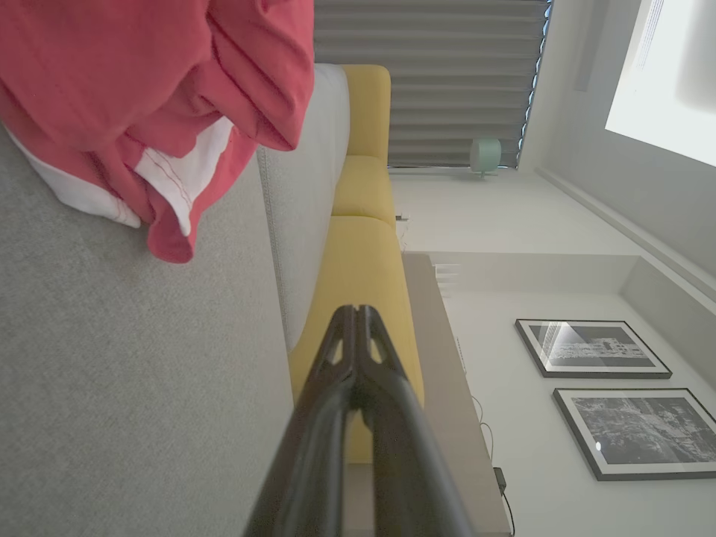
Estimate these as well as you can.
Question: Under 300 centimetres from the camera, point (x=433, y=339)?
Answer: Yes.

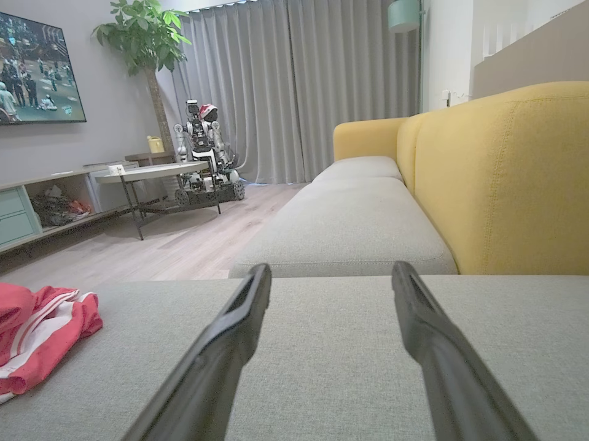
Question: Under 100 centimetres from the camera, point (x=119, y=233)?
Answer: No.

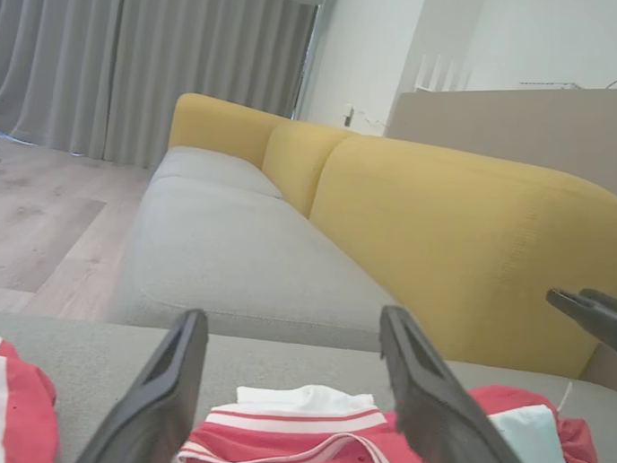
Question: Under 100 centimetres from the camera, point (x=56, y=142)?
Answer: No.

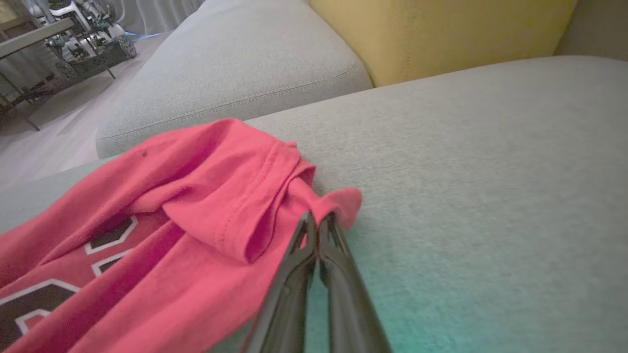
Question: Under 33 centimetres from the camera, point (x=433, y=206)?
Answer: Yes.

